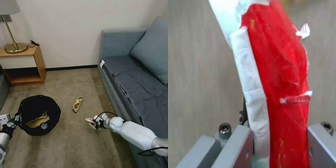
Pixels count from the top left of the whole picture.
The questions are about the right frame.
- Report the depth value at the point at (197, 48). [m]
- Roughly 0.276 m.
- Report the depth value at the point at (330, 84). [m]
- Roughly 0.262 m.
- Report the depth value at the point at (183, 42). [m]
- Roughly 0.278 m.
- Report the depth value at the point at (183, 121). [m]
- Roughly 0.230 m.
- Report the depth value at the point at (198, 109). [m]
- Roughly 0.237 m.
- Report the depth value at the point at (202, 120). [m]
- Roughly 0.232 m.
